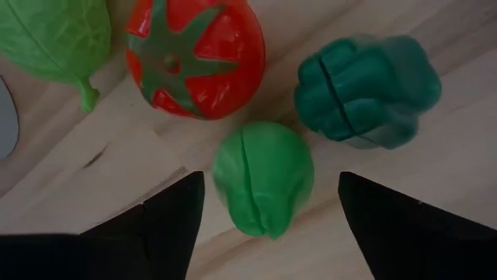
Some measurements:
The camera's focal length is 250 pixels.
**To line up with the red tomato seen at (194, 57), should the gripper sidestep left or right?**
left

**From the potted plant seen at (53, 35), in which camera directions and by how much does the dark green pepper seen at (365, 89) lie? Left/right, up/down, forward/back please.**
right: 107 millimetres; down: 25 millimetres; back: 21 millimetres

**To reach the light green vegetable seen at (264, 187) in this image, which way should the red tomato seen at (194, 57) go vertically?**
down

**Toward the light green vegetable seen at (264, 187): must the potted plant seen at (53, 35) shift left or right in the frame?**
right

